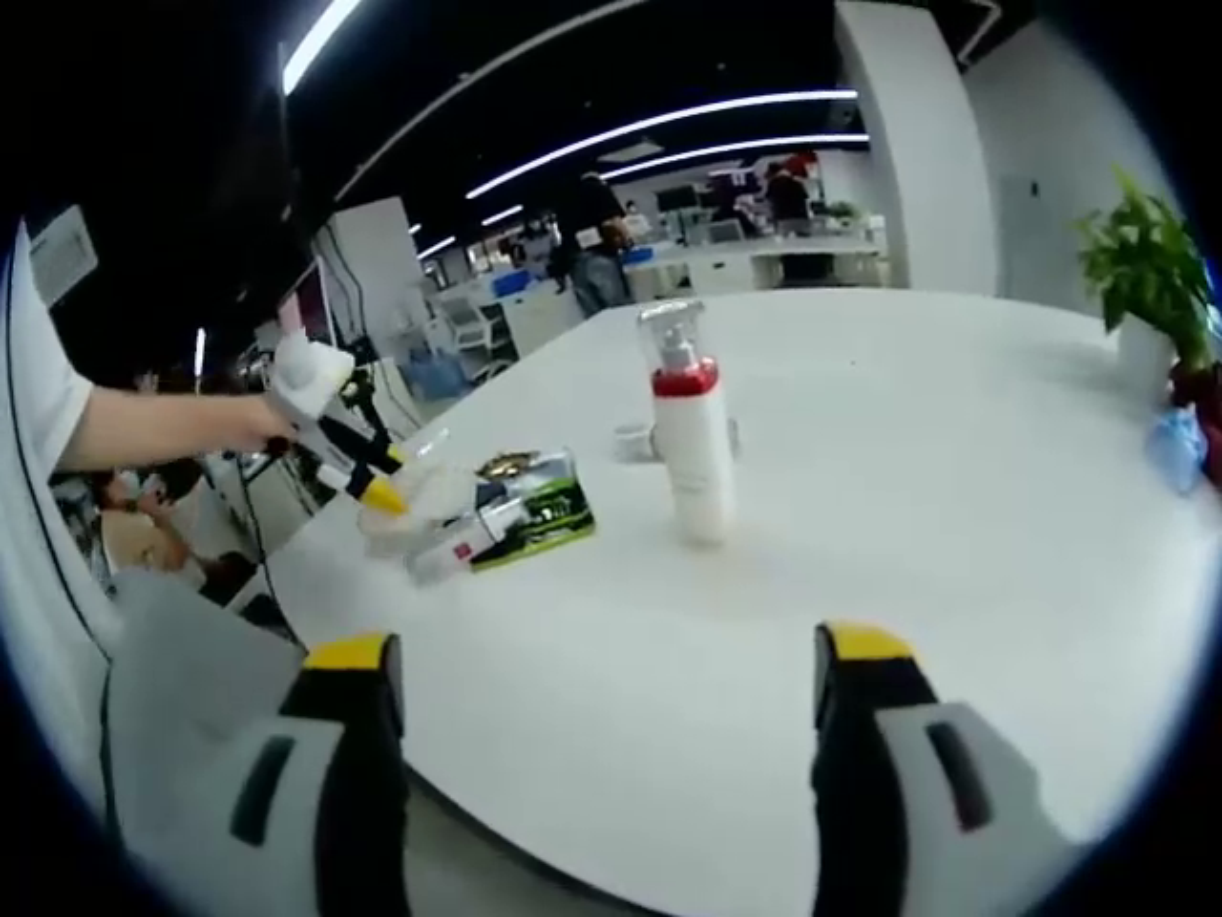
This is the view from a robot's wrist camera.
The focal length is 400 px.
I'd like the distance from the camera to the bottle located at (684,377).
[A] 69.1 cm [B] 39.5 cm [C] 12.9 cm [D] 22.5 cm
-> [D]
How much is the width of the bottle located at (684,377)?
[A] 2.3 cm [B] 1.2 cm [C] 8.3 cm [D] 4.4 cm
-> [D]
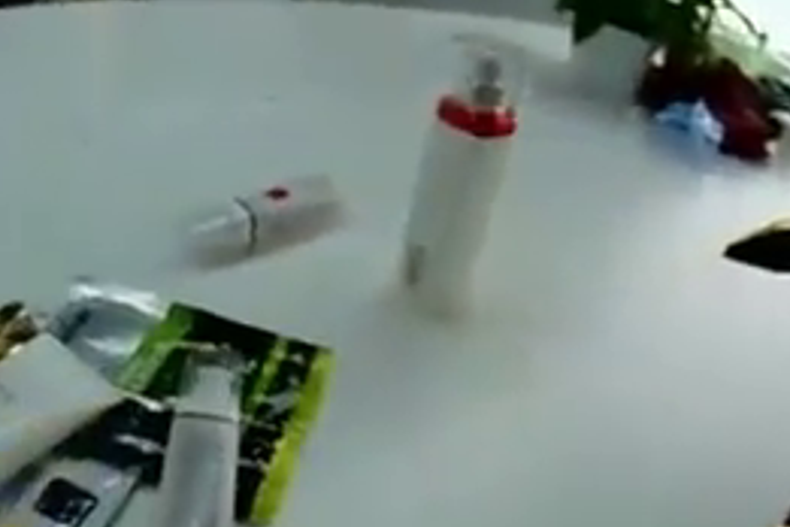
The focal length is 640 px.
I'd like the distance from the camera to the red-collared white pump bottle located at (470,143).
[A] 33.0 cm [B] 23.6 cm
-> [A]
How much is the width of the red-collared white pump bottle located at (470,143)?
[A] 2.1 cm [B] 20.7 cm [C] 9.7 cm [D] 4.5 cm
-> [D]
